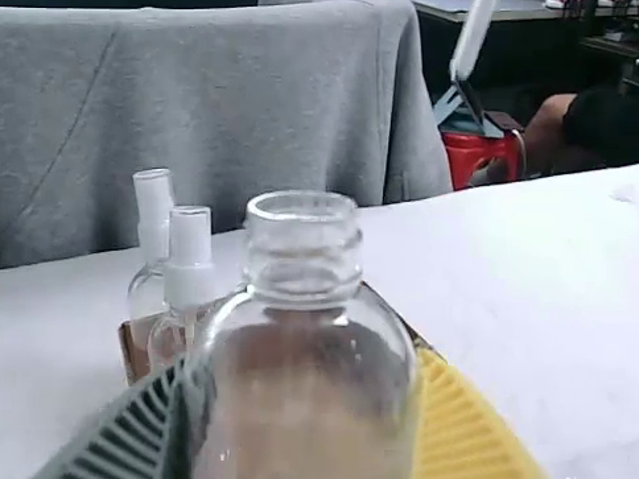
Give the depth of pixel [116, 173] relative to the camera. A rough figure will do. 49 centimeters
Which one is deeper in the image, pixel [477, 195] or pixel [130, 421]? Pixel [477, 195]
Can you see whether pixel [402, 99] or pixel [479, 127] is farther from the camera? Pixel [479, 127]
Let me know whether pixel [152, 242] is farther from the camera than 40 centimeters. No
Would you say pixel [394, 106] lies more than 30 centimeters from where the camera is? Yes
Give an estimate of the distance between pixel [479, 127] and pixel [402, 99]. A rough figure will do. 95 centimeters
